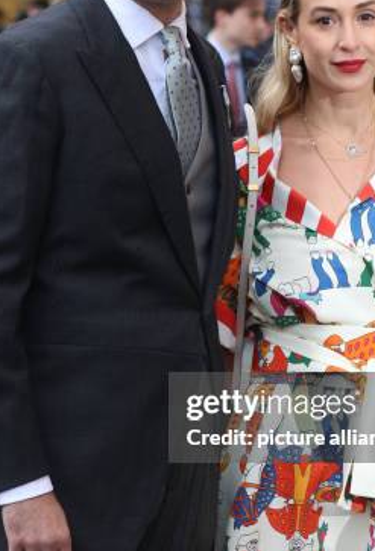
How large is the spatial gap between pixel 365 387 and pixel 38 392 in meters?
0.63

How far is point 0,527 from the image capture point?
10.0ft

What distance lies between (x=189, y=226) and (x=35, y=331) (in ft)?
0.96

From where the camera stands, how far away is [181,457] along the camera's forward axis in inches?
125

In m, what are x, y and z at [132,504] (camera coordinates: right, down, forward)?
(-0.09, 0.36, 3.10)

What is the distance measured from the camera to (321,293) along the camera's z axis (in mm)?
3383

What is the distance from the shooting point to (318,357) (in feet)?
11.1

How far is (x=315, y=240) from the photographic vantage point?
3427mm

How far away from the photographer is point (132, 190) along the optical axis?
3.04 meters

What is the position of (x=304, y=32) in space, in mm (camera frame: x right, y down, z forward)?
(212, -441, 3562)

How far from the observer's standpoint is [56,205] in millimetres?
3005

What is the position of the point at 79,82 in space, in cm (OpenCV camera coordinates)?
(-17, -30, 304)

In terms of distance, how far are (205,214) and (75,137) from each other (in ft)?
1.02

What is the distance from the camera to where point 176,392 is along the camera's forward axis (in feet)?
10.3

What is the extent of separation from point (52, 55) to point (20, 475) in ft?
2.11

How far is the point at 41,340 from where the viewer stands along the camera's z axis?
3.04 m

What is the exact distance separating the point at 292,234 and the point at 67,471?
2.13ft

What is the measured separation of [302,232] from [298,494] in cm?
45
